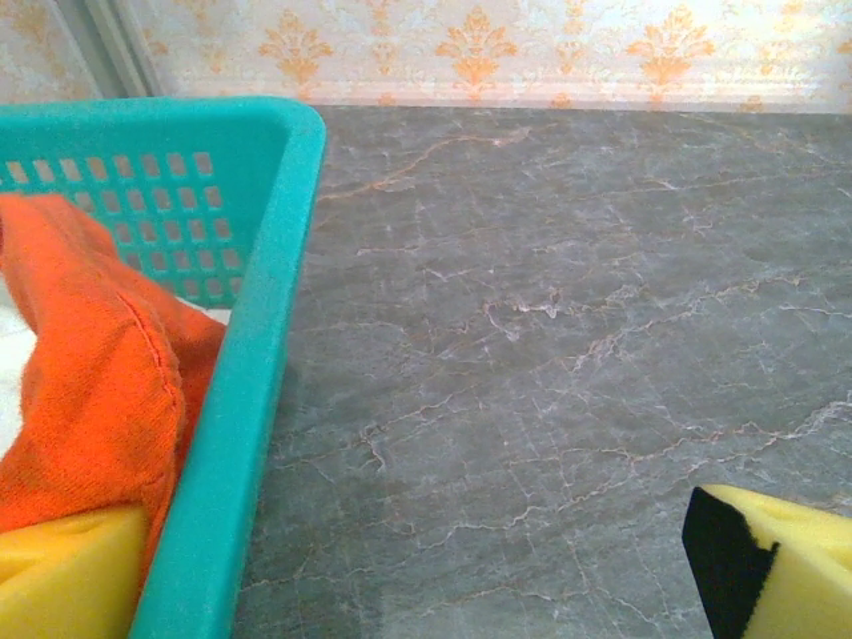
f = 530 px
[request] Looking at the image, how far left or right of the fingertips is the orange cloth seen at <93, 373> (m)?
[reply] In the left-right direction, the orange cloth seen at <93, 373> is displaced from the claw by 0.060 m left.
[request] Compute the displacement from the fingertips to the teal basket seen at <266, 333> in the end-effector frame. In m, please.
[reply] The displacement from the fingertips to the teal basket seen at <266, 333> in the end-effector frame is 0.036 m left, 0.019 m up and 0.034 m forward.
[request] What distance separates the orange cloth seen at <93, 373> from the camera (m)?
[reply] The orange cloth seen at <93, 373> has a depth from the camera of 0.094 m.
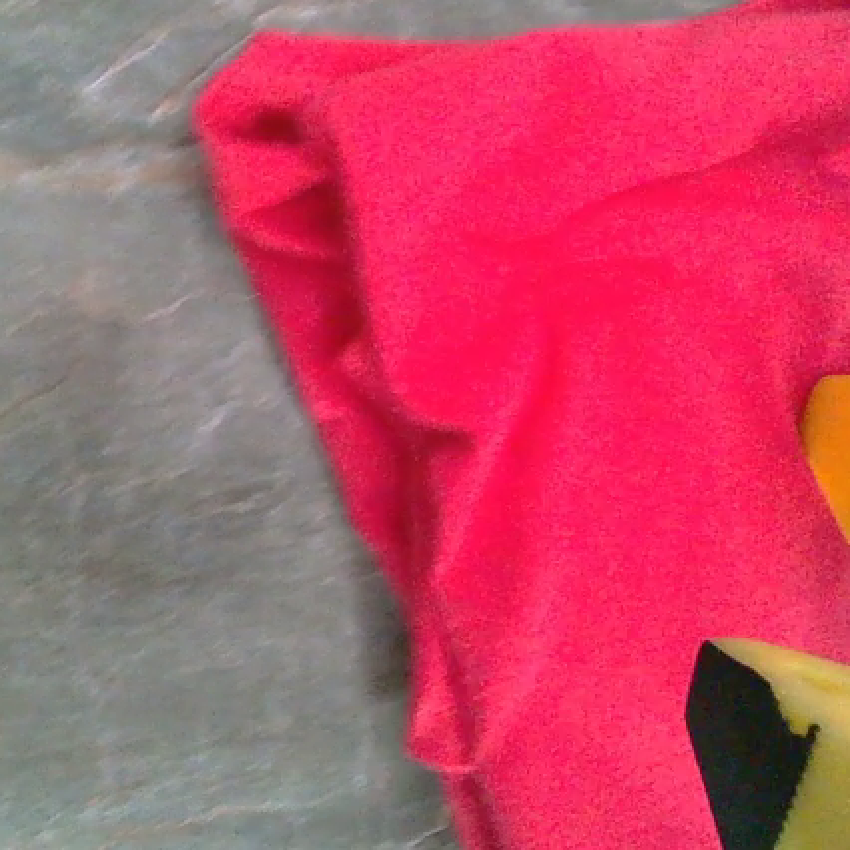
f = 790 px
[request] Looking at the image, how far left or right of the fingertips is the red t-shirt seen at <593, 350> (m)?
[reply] In the left-right direction, the red t-shirt seen at <593, 350> is displaced from the claw by 0.055 m right.
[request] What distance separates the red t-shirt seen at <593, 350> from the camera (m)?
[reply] The red t-shirt seen at <593, 350> has a depth from the camera of 0.168 m.
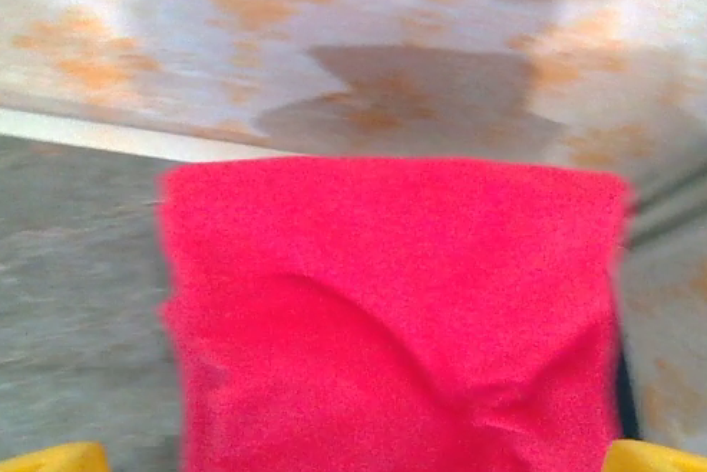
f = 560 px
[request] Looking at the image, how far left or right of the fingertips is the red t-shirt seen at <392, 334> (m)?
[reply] In the left-right direction, the red t-shirt seen at <392, 334> is displaced from the claw by 0.013 m right.
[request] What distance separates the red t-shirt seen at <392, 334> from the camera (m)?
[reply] The red t-shirt seen at <392, 334> has a depth from the camera of 0.194 m.
